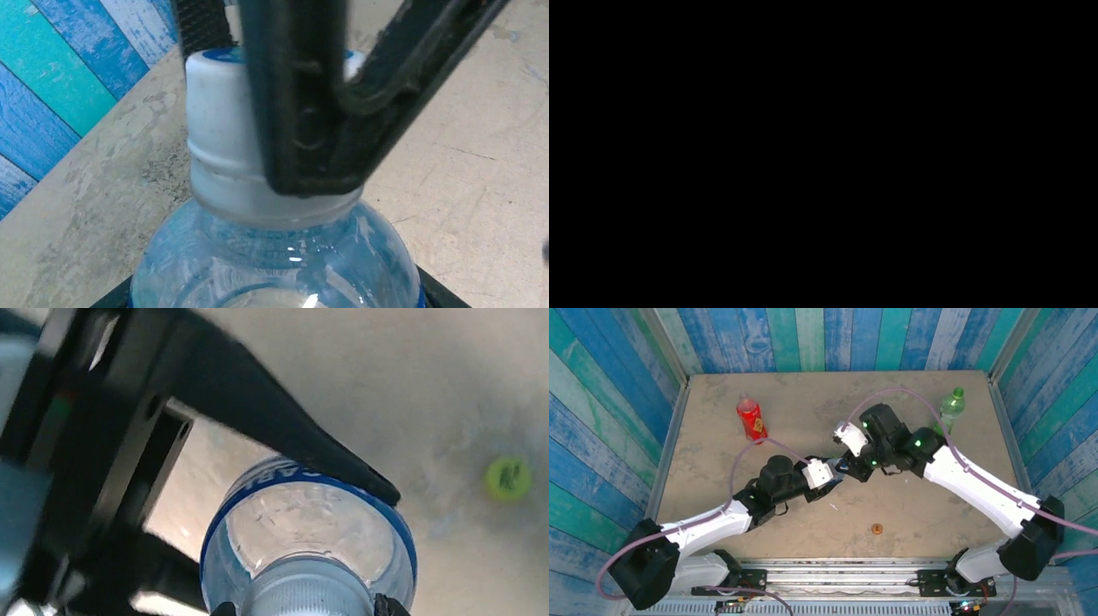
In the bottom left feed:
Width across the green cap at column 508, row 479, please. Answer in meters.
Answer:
0.031 meters
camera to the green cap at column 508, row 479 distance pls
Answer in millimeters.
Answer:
300 millimeters
